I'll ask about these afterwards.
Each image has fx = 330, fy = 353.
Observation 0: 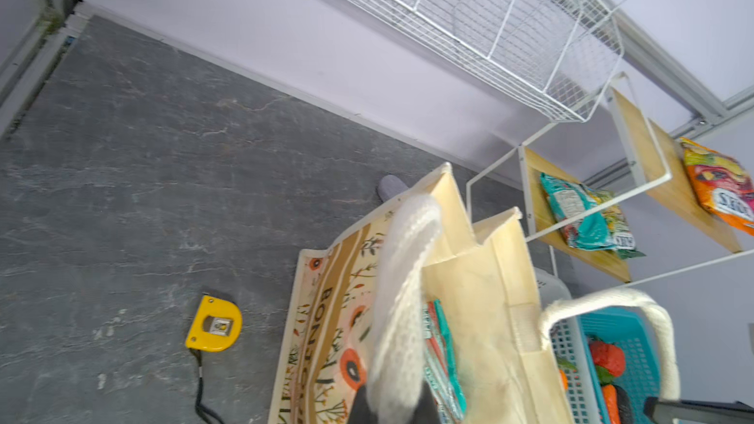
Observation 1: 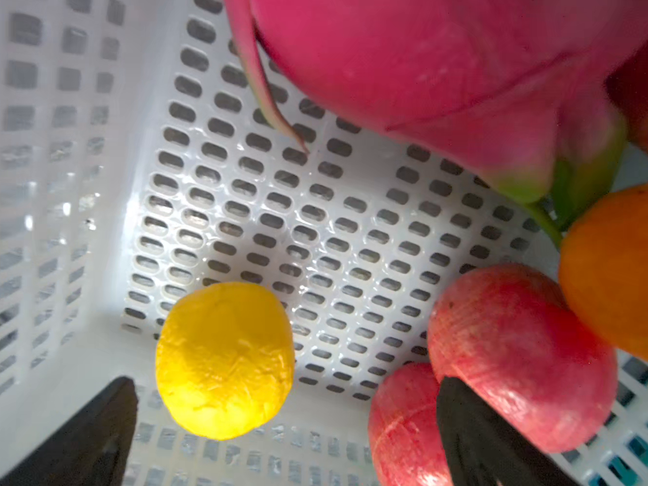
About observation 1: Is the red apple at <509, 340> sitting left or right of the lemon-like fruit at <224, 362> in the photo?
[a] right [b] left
a
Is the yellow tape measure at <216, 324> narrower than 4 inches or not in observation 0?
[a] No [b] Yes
b
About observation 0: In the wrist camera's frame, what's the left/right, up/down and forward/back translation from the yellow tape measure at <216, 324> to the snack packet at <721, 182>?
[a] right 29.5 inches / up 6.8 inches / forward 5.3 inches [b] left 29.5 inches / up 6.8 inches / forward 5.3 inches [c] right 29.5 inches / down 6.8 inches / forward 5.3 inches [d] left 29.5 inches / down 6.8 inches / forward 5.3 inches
a
